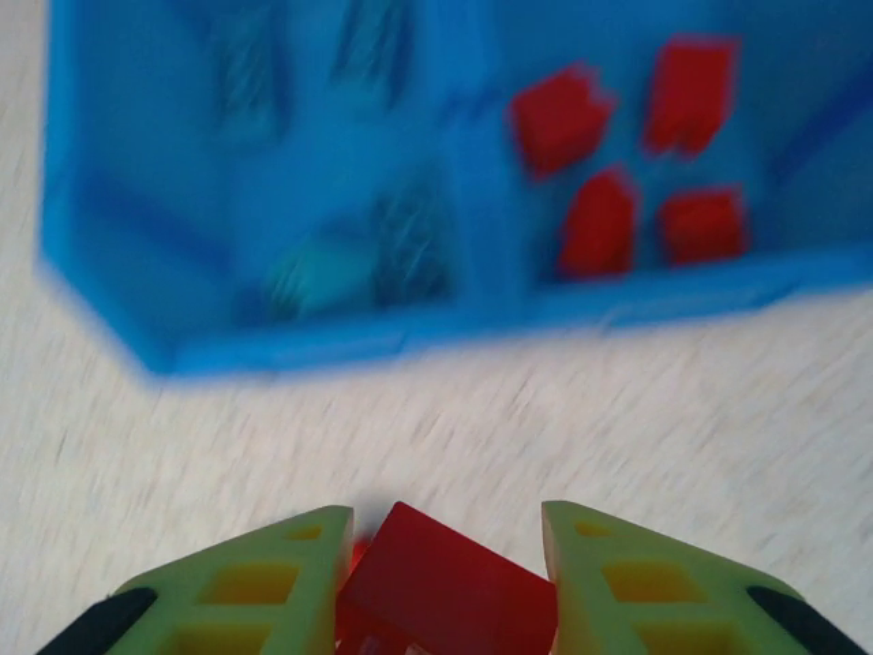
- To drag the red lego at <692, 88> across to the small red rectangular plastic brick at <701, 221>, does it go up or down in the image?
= down
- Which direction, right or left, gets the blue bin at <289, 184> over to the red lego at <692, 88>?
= right
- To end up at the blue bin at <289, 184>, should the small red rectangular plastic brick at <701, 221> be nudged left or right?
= left
